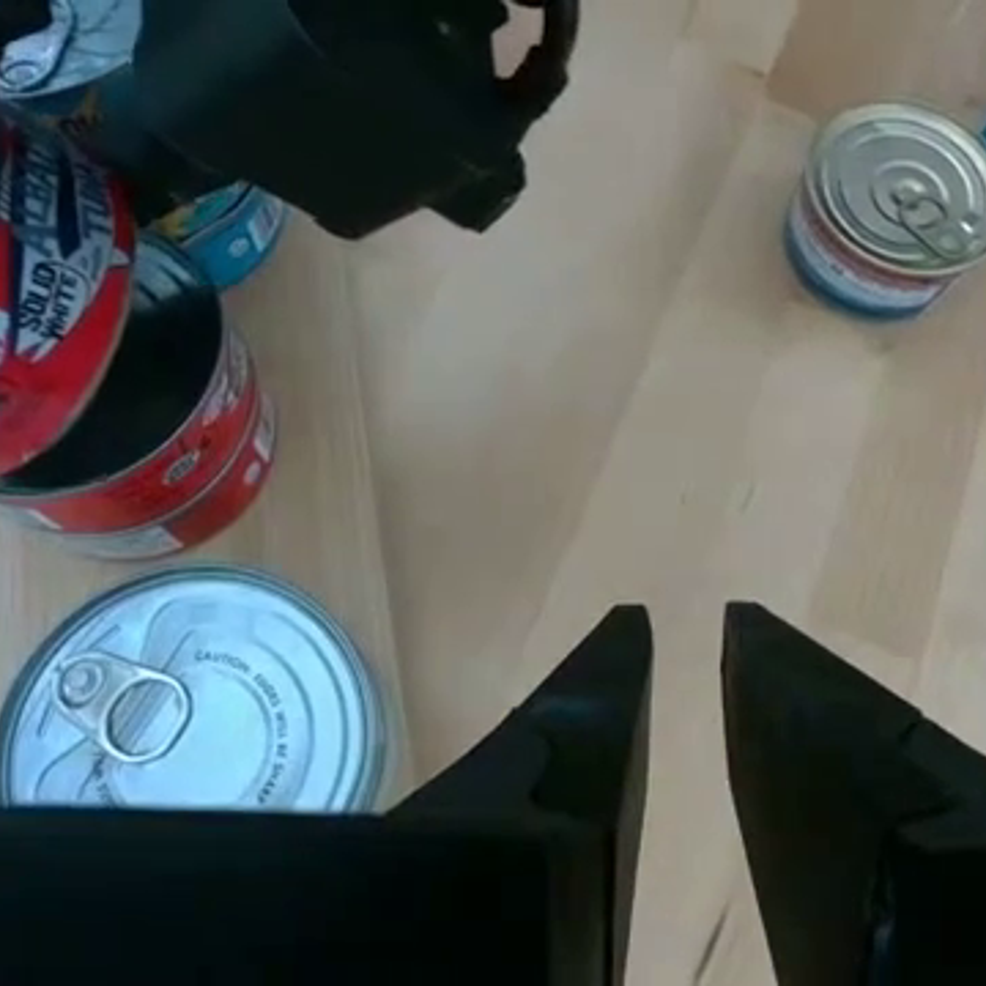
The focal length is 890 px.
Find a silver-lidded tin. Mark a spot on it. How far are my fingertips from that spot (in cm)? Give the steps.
Where the fingertips would meet: pixel (678, 658), depth ≈ 11.0 cm
Silver-lidded tin: pixel (195, 727), depth ≈ 21.1 cm
Forward = object depth − fingertip depth = 21.1 − 11.0 = 10.1 cm
Right of the fingertips ≈ -10.6 cm
Down from the fingertips ≈ 3.4 cm
Distance = √(forward² + right² + down²) = √(10.1² + (-10.6)² + 3.4²) = 15.0 cm
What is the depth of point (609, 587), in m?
0.337
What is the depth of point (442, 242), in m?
0.376
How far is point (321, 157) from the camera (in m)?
0.146
